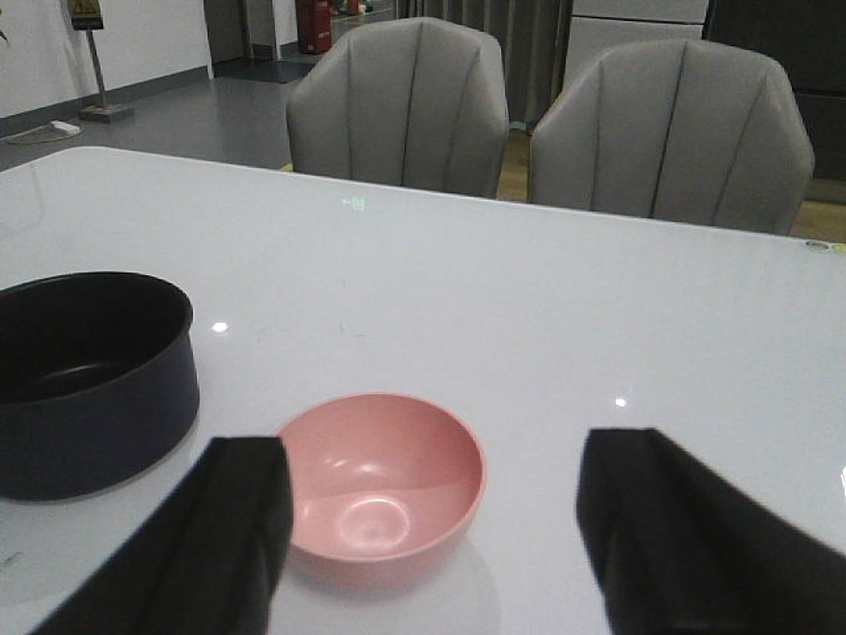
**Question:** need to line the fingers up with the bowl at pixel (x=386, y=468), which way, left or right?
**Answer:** left

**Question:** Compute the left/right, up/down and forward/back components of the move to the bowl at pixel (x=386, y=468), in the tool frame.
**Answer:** left: 1.0 inches, down: 7.0 inches, forward: 10.2 inches

